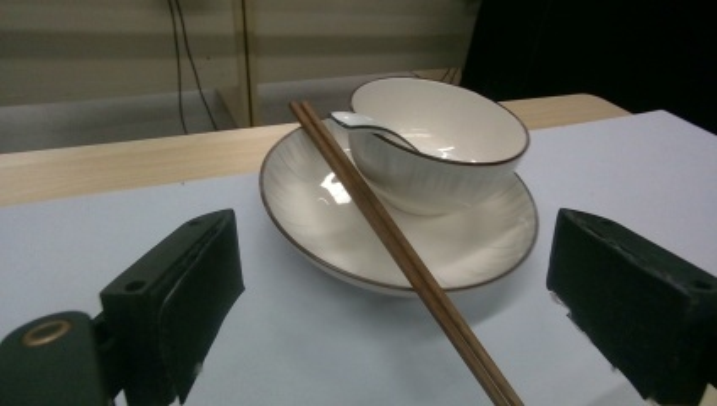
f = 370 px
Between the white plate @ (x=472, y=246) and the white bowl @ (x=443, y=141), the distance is eight centimetres.
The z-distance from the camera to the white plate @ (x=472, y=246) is twenty-four centimetres.
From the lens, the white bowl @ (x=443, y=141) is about twenty-seven centimetres away.
